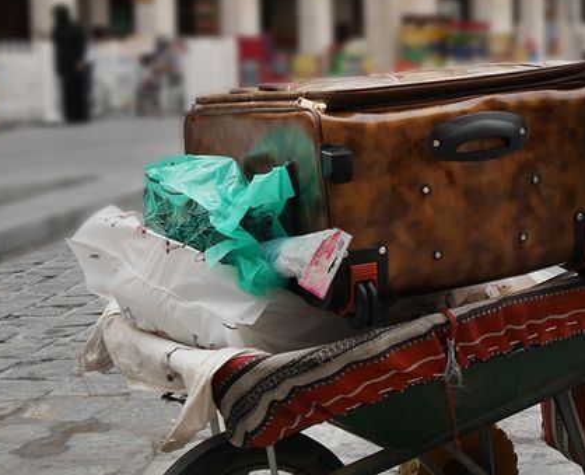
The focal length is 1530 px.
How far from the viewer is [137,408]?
5.22 m

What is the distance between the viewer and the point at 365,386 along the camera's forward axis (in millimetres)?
2853

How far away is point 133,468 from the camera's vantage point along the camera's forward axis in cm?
450

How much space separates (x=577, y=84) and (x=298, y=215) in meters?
0.72

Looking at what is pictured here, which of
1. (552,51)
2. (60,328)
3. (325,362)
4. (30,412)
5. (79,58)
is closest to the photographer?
(325,362)

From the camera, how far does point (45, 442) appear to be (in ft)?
15.9

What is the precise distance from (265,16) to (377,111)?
127 ft

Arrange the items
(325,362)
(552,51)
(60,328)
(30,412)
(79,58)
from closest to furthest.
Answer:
(325,362) < (30,412) < (60,328) < (79,58) < (552,51)

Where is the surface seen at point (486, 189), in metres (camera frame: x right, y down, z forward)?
(0.38, -0.09, 3.02)

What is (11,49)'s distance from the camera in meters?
25.7

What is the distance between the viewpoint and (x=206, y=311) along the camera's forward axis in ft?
9.63

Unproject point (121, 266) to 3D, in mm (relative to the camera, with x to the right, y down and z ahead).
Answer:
(-339, 57, 3084)

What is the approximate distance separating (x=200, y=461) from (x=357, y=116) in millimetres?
704

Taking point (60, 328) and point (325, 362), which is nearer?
point (325, 362)

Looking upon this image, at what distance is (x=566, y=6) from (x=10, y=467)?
49.8 meters

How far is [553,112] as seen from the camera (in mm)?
3097

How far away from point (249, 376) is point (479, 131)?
676 mm

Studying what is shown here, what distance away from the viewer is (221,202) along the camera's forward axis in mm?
2942

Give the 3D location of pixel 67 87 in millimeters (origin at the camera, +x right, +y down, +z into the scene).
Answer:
(-3354, -2249, 23074)

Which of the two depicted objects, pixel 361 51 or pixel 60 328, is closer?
pixel 60 328

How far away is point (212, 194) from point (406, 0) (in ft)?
125

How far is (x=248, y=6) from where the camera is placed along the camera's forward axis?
34.8 meters

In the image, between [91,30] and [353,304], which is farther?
[91,30]
